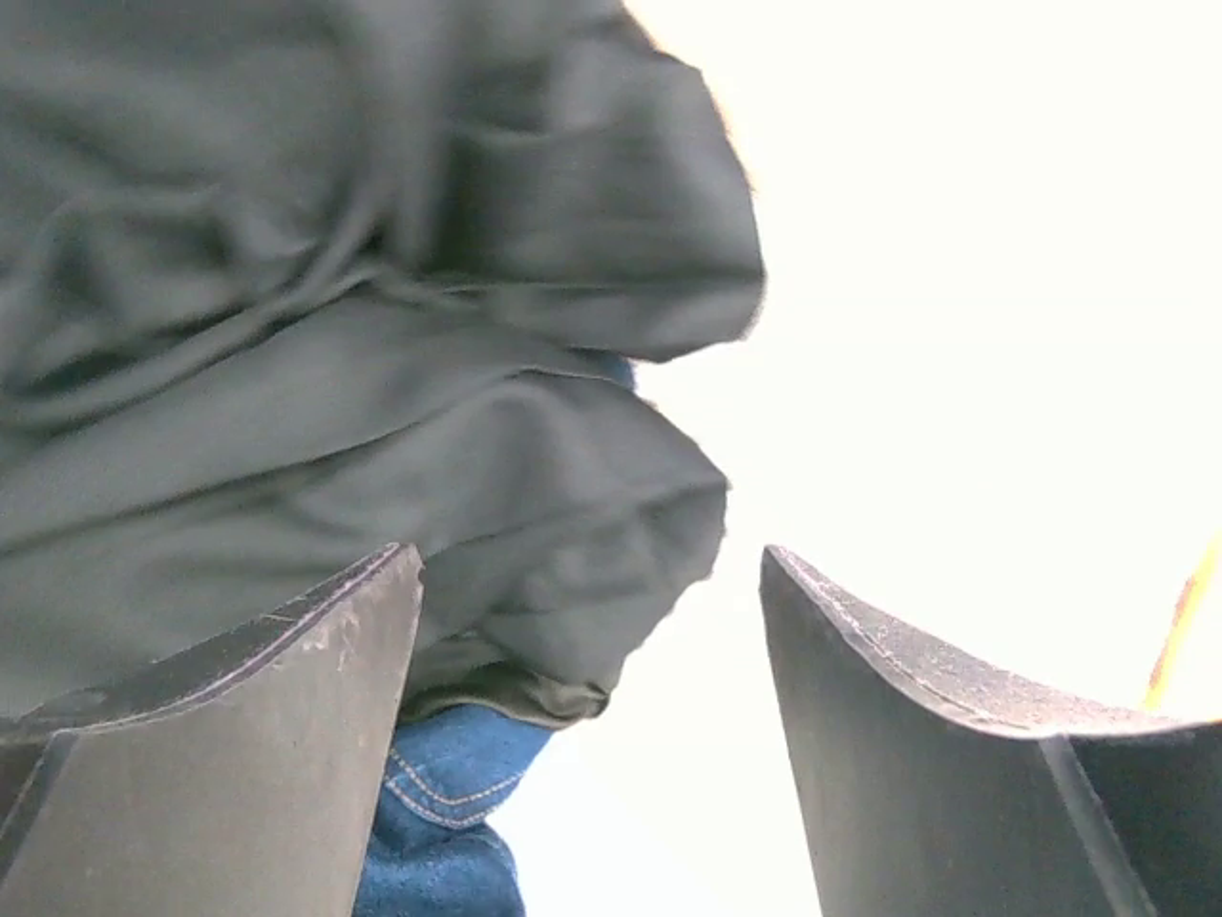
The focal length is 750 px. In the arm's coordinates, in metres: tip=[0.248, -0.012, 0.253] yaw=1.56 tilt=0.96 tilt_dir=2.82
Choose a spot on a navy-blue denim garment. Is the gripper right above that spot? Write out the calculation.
Navy-blue denim garment: at (434, 860)
Spot straight below the gripper: (467, 531)
Offset right in the image ≈ -0.013 m
Offset up in the image ≈ -0.100 m
Image right, in the arm's axes = (cos(yaw), sin(yaw)) = (cos(1.56), sin(1.56)) = (0.011, 1.000)
Image up, in the arm's axes = (-sin(yaw), cos(yaw)) = (-1.000, 0.011)
Move = offset right × image right + offset up × image up = -0.013 × (0.011, 1.000) + (-0.100) × (-1.000, 0.011) = (0.100, -0.014) m
Target = tip + move = (0.248, -0.012) + (0.100, -0.014) = (0.348, -0.026) m
Distance to move = √(0.100² + (-0.014)²) = 0.101 m
Lined up (within 0.02 m)? 0.101 ≥ 0.02, so no
